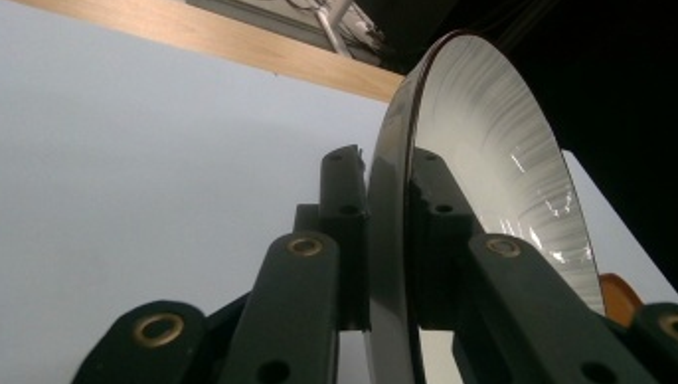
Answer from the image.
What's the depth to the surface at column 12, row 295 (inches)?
6.9 in
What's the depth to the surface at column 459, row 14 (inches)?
66.2 in
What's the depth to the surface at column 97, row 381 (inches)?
2.0 in
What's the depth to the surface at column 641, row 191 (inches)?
47.1 in
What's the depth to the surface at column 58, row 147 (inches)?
8.8 in
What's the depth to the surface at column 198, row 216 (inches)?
9.6 in
